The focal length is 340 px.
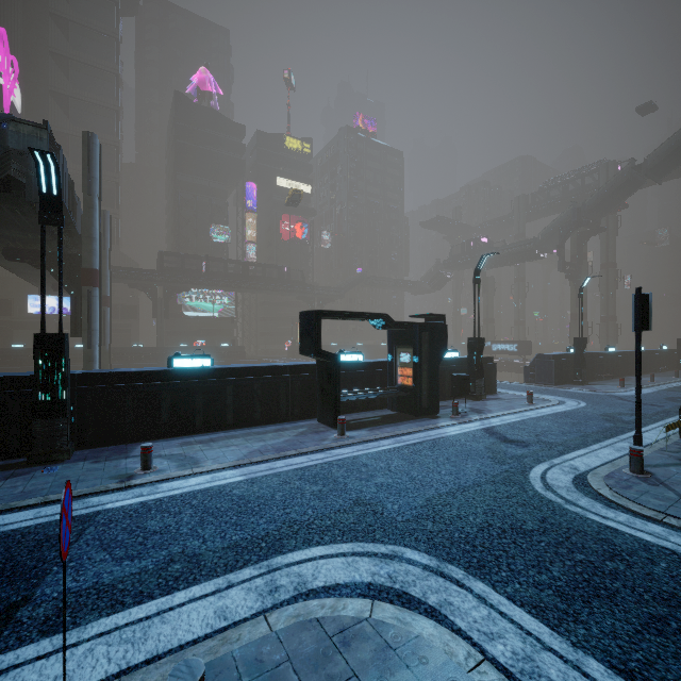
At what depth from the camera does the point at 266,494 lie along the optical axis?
6.35 meters

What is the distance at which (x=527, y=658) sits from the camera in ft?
10.1

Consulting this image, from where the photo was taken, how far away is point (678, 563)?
4.38 m

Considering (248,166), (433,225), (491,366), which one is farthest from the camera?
(433,225)

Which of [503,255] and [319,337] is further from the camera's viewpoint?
[503,255]

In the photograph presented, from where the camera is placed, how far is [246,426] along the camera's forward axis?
11203mm

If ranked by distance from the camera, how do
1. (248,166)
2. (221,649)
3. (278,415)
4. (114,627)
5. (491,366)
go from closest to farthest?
(221,649)
(114,627)
(278,415)
(491,366)
(248,166)

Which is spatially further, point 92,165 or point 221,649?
point 92,165

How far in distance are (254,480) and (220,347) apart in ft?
157

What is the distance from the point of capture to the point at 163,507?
586 centimetres

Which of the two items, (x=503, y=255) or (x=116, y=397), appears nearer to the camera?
(x=116, y=397)

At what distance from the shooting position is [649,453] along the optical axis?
27.8 feet

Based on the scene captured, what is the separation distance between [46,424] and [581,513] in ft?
36.3

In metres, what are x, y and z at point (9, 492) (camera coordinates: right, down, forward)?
(-6.27, 2.87, 6.44)

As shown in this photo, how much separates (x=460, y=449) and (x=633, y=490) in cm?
347

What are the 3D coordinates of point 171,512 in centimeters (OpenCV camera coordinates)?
(-281, 287, 568)

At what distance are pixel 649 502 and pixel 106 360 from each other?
124 feet

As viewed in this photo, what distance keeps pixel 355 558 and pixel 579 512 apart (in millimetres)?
3966

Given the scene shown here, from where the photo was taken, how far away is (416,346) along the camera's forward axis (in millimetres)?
12523

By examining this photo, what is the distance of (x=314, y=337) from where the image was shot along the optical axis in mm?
10555

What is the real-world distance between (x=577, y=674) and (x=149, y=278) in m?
53.5

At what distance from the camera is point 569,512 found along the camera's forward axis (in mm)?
5680

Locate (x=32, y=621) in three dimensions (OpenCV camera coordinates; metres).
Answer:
(-3.14, 2.87, 3.47)
